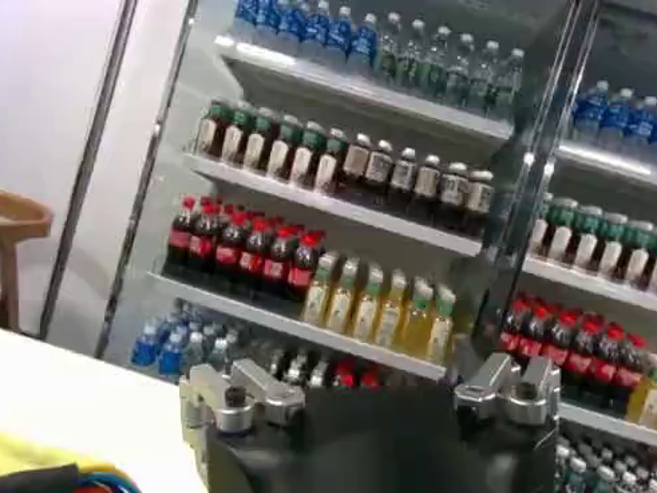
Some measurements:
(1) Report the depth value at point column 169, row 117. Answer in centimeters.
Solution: 120.1 centimeters
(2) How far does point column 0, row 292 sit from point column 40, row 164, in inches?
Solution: 28.5 inches
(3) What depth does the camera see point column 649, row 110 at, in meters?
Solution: 1.183 meters
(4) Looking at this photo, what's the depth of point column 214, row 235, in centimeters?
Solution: 130.7 centimeters
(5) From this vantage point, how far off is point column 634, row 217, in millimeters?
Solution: 1377 millimeters
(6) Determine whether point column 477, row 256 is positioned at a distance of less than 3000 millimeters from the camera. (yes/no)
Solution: Yes
